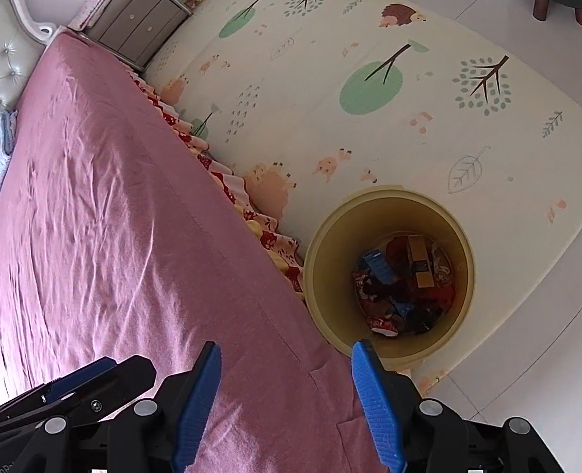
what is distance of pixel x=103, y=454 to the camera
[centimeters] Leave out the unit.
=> 5.7
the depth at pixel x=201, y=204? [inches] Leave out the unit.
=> 20.5
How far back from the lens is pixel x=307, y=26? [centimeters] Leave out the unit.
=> 97.9
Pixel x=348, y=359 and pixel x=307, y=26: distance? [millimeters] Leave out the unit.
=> 1098
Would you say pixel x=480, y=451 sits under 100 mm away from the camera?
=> yes
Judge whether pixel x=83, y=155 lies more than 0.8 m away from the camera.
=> no
